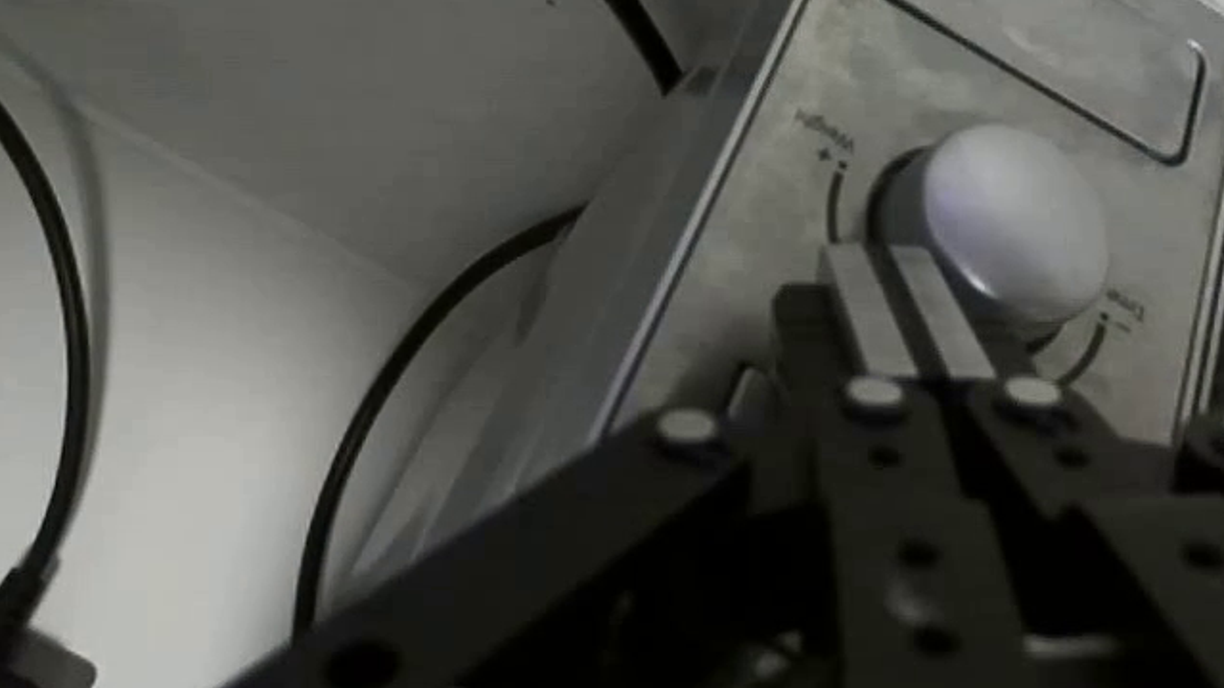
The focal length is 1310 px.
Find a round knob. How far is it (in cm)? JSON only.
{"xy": [991, 198], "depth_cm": 18.0}
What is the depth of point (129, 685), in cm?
41.0
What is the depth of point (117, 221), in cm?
46.3
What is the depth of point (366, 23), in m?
0.37
